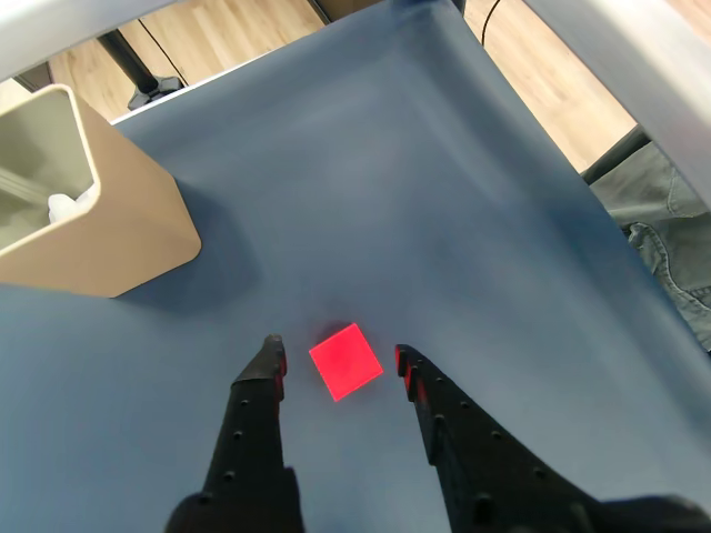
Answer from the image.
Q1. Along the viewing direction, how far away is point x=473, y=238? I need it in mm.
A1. 193

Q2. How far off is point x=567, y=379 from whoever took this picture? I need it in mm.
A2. 173

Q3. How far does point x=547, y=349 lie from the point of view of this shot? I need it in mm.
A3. 177

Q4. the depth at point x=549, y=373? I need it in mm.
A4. 174

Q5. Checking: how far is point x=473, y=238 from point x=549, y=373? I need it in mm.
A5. 99

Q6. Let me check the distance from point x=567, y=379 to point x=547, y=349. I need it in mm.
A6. 21

